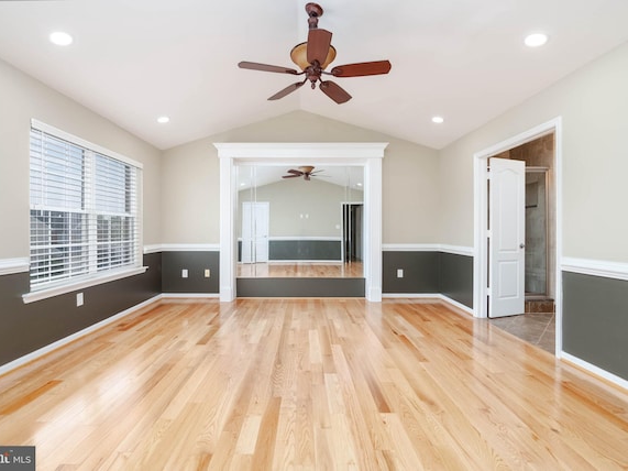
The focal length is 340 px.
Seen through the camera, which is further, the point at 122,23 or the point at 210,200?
the point at 210,200

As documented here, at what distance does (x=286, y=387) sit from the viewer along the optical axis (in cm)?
240

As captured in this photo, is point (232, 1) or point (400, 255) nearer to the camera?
point (232, 1)

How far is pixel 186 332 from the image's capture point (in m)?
3.70

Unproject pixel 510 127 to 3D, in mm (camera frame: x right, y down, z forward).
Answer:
(2119, -1167, 3729)

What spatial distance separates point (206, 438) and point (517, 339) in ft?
10.5

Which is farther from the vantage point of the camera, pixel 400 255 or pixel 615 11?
pixel 400 255

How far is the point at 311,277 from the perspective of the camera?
557cm

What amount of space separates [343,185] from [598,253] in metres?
3.77

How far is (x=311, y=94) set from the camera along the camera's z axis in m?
4.71

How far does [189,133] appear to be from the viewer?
16.9 ft

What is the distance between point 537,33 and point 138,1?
9.28ft

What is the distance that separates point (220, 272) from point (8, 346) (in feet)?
9.50

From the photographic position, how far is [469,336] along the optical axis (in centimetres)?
368

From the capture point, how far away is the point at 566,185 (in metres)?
2.96

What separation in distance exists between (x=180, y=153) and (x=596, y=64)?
5151mm

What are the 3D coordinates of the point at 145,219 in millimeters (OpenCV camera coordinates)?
(-2476, -234, 5042)

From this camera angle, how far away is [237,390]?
236 cm

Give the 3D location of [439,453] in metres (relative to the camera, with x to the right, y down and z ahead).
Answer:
(0.62, 1.08, 1.70)

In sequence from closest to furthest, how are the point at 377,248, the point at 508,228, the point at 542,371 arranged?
the point at 542,371
the point at 508,228
the point at 377,248

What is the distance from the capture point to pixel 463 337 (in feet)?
11.9

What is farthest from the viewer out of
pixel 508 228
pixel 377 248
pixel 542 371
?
pixel 377 248

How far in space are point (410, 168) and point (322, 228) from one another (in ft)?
5.88
